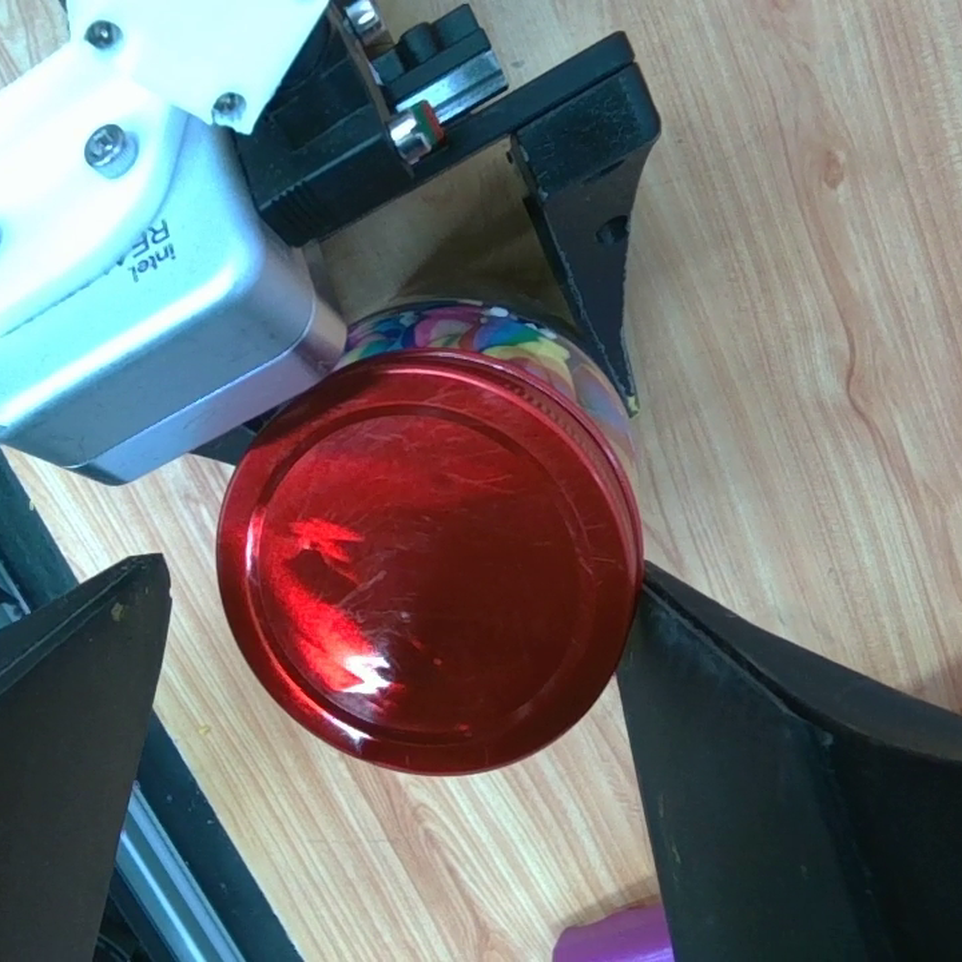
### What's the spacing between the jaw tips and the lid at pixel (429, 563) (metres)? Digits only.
0.022

